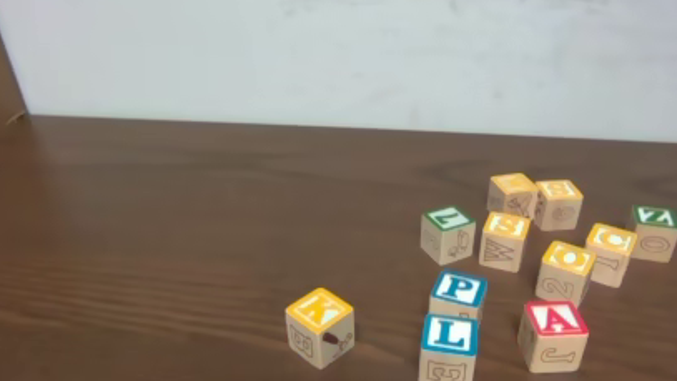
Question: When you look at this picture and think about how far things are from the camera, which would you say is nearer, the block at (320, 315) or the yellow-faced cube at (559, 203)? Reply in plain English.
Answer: Between the yellow-faced cube at (559, 203) and the block at (320, 315), the nearer to the camera turns out to be the block.

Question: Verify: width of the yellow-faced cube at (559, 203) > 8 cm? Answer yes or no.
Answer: No

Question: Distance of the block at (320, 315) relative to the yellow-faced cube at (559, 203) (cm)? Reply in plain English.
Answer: As the crow flies, the yellow-faced cube at (559, 203) to the block at (320, 315) is 22 cm.

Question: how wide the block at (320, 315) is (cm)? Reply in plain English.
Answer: A gripper closing on the block at (320, 315) needs an opening of about 5 cm.

